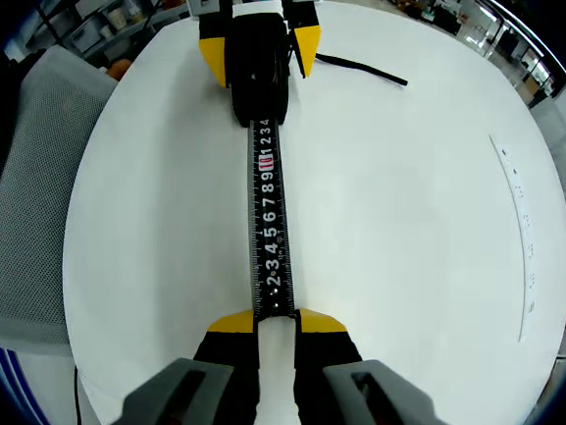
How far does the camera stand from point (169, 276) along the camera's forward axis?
0.433 ft

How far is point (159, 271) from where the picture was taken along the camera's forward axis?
13.3cm

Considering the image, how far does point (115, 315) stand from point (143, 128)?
193mm

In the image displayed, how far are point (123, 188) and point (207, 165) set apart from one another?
94 millimetres

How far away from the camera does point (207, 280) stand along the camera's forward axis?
0.131m

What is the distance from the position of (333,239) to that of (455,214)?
0.400 feet

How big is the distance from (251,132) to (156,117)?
0.127m

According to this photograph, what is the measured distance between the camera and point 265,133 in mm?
147

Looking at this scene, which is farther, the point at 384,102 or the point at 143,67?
the point at 143,67

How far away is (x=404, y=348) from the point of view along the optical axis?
0.110 m

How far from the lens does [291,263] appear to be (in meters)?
0.133

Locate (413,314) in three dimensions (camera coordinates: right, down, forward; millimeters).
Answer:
(97, 75, 118)

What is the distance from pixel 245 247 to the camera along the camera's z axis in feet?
0.450

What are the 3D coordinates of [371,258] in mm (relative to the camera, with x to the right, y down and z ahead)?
(61, 32, 132)

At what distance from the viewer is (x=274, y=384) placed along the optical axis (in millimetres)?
108

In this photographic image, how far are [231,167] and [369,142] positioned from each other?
115 mm

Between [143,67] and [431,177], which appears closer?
[431,177]

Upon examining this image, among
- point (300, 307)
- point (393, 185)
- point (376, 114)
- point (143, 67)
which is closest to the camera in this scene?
point (300, 307)

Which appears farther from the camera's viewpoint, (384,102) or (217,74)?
(384,102)

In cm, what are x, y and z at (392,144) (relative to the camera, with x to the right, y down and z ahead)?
(9.7, -6.0, 15.8)

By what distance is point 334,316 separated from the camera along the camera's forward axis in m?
0.122

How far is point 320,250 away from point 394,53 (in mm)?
314

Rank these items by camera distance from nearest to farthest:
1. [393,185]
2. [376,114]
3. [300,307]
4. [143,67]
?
[300,307], [393,185], [376,114], [143,67]
